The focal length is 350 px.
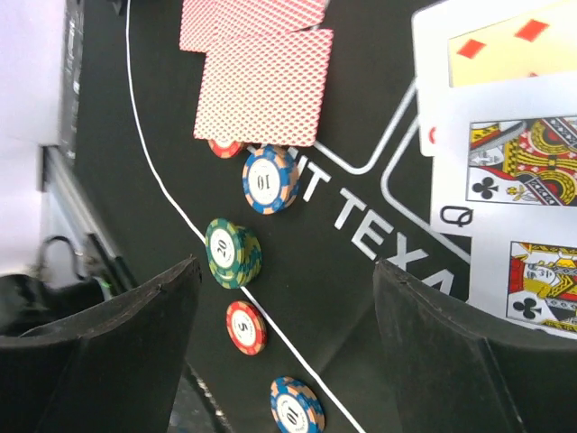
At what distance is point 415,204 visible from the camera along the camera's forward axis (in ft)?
0.549

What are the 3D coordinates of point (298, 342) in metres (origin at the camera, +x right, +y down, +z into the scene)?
(0.007, 0.081, 0.235)

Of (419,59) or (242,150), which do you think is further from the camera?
(242,150)

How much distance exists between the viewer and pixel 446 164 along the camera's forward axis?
15.5 centimetres

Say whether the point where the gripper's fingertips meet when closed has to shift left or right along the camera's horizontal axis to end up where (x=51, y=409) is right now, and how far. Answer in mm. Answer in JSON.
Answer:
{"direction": "left", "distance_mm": 39}

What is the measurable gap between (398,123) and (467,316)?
107mm

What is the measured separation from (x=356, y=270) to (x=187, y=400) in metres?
0.280

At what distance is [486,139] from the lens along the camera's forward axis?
143 mm

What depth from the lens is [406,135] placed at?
16.6 centimetres

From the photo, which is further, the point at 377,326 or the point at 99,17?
the point at 99,17

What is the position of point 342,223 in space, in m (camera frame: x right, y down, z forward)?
(0.030, 0.002, 0.198)

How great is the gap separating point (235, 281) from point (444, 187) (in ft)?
0.480

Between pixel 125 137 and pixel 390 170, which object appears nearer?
pixel 390 170

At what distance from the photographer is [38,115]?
0.545 m

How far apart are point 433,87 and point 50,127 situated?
2.024ft

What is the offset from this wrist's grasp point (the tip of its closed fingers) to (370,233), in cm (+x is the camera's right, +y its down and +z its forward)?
(4.4, -1.3, 3.7)

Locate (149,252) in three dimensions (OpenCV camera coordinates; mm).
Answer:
(-148, 34, 373)

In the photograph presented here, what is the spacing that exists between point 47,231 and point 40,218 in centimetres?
2.7

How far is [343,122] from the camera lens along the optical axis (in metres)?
0.188

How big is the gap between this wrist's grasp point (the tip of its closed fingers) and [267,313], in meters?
0.115

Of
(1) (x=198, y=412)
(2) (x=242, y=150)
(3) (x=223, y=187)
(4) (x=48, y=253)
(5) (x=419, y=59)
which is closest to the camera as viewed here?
(5) (x=419, y=59)

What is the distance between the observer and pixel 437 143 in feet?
0.513

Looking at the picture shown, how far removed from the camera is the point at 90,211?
0.482 meters

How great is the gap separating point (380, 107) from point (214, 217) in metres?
0.160

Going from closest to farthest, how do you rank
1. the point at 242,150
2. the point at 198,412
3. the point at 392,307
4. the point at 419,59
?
the point at 392,307 < the point at 419,59 < the point at 242,150 < the point at 198,412

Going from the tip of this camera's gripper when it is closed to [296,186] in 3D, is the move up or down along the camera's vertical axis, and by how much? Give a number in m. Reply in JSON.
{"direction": "up", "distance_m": 0.040}

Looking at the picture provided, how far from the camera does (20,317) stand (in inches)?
13.95
